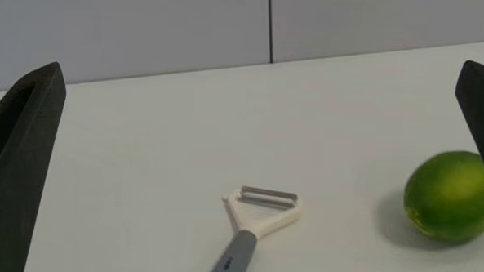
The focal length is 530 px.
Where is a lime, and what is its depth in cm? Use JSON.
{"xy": [454, 211], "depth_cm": 37.8}
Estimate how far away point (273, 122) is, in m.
0.58
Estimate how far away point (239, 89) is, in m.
0.64
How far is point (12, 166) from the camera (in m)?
0.09
